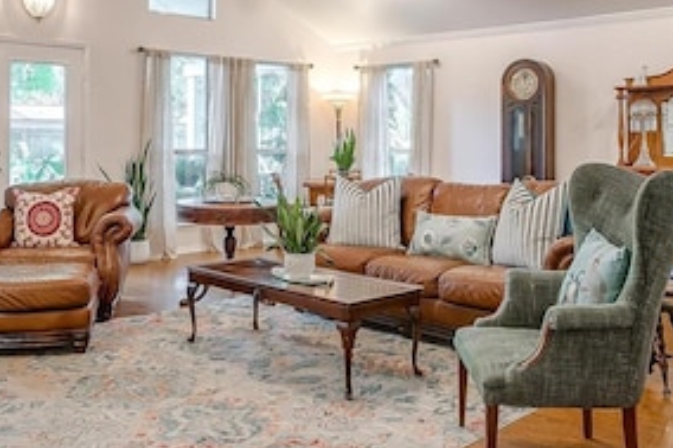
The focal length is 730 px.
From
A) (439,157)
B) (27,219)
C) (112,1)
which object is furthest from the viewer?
(439,157)

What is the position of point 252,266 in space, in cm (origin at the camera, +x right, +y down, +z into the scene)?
(-52, 25, 444)

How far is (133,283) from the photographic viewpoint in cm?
601

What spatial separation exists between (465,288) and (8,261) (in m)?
2.79

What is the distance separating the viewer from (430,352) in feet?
14.0

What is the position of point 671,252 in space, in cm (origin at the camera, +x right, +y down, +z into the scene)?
(113, 9, 261)

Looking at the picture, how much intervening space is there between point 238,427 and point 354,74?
6.14 m

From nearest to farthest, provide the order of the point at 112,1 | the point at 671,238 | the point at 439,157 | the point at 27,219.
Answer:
the point at 671,238, the point at 27,219, the point at 112,1, the point at 439,157

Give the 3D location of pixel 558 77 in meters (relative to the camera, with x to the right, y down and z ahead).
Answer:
(2.11, -1.44, 7.18)

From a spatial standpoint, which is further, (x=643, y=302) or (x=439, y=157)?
(x=439, y=157)

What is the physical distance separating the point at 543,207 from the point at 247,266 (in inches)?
69.1

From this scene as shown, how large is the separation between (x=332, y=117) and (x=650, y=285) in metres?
6.51

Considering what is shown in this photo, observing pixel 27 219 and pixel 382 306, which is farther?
pixel 27 219

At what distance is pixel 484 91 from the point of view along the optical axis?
25.2ft

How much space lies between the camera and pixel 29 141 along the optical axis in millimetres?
6203

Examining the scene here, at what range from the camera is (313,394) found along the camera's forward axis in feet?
11.5

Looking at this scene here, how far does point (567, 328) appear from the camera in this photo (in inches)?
100

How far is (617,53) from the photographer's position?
6833mm

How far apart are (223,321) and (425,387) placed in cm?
164

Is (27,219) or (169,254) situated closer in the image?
(27,219)

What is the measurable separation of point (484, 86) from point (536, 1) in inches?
44.5

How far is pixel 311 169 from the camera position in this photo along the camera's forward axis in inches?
340

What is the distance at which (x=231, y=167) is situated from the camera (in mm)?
7666
